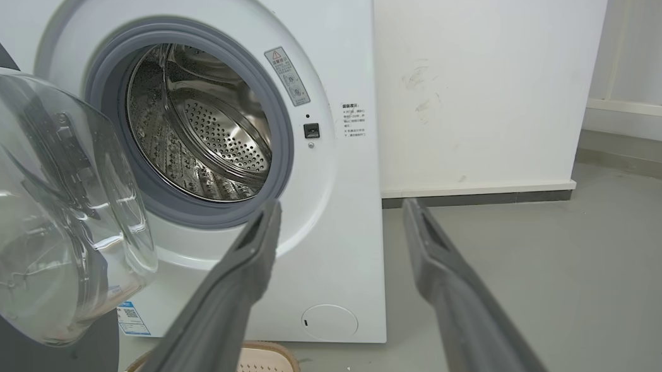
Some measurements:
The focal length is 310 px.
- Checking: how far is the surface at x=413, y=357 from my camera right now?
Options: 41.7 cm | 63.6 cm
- 63.6 cm
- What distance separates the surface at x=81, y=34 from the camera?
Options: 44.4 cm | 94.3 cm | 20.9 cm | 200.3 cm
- 44.4 cm
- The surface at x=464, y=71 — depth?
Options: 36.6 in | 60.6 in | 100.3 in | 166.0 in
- 36.6 in
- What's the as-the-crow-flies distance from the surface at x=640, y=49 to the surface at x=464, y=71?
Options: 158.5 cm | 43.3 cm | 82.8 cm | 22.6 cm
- 82.8 cm
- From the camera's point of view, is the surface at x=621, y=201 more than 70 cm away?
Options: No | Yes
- Yes
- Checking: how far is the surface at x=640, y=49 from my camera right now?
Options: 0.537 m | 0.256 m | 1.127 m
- 1.127 m
